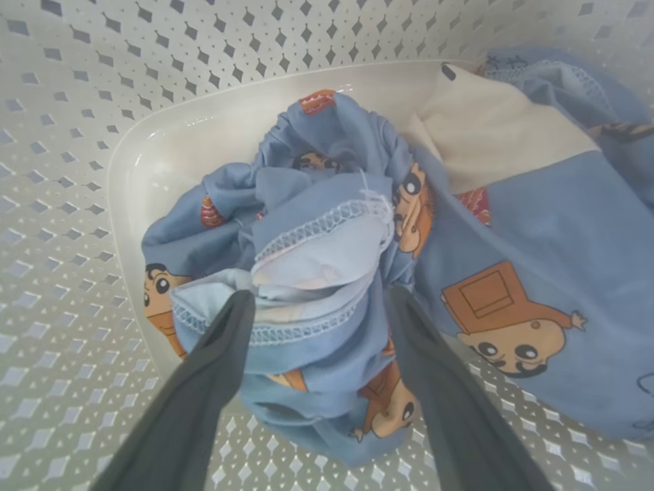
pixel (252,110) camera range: 167 millimetres
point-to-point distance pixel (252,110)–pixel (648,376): 190 millimetres
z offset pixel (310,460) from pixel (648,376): 69 millimetres
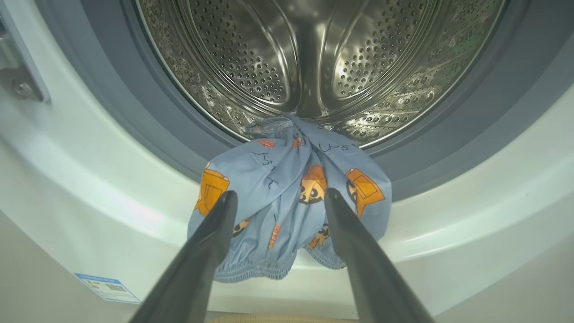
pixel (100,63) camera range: 130 millimetres
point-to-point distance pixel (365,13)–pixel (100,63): 394 millimetres
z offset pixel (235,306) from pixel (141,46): 148 millimetres
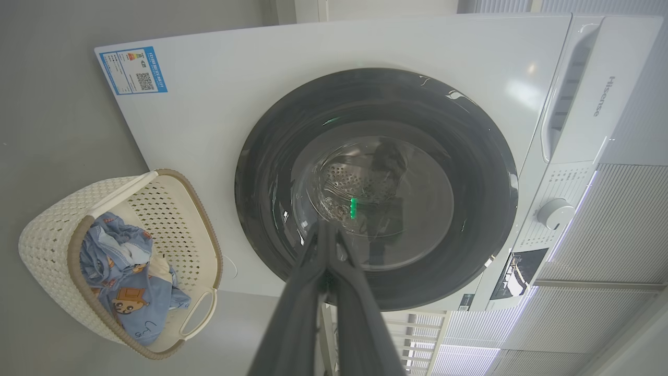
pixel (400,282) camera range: 521 millimetres
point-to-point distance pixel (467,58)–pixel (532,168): 199 millimetres
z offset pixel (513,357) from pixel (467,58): 1406 millimetres
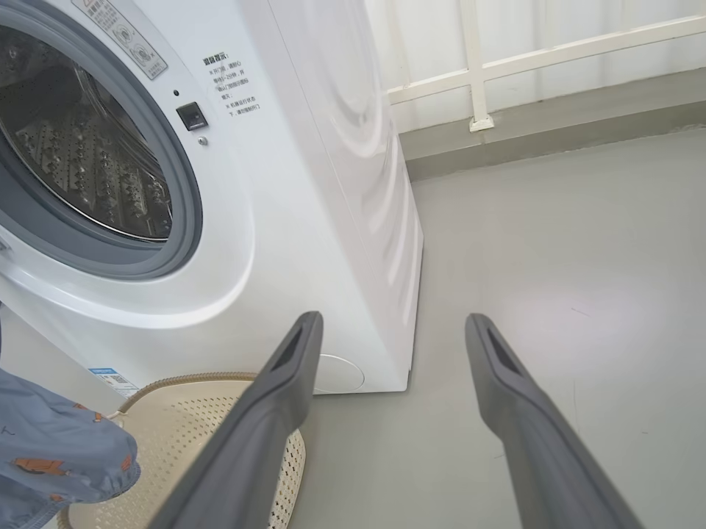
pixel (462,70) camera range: 1019 millimetres
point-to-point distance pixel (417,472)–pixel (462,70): 1024 millimetres
